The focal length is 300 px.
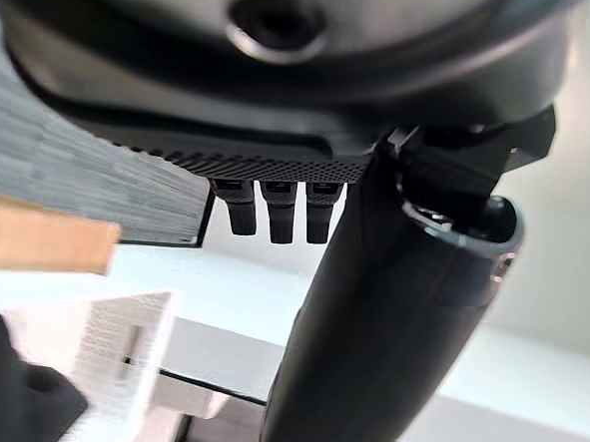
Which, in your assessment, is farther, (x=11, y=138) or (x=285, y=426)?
(x=11, y=138)

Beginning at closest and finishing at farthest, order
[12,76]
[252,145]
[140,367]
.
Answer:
1. [252,145]
2. [140,367]
3. [12,76]

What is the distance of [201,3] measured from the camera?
43mm

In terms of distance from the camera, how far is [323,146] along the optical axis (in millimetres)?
70

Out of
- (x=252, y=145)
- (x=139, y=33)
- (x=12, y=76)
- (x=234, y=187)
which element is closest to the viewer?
(x=139, y=33)

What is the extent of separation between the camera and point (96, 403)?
49.4cm

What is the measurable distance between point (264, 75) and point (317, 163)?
4.6 cm

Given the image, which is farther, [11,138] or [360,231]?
[11,138]

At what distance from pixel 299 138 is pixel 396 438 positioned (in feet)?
0.260

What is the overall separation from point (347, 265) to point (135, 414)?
593 millimetres

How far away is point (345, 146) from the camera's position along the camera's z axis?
69 millimetres

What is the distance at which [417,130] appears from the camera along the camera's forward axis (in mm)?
60

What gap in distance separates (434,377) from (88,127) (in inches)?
3.55

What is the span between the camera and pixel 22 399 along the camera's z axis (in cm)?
30.6

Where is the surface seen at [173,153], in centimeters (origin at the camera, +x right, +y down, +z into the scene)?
(-2.9, -1.6, 7.5)

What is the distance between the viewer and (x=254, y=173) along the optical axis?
99 millimetres

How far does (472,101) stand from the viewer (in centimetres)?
4.9

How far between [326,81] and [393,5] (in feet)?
0.042

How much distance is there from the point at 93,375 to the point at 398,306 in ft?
2.022

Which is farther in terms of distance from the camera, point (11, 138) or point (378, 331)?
point (11, 138)

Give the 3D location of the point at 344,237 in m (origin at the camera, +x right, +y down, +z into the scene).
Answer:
(0.012, 0.004, 0.069)

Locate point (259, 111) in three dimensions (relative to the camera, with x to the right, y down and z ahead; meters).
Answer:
(-0.006, -0.019, 0.054)

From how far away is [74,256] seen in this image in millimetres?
487
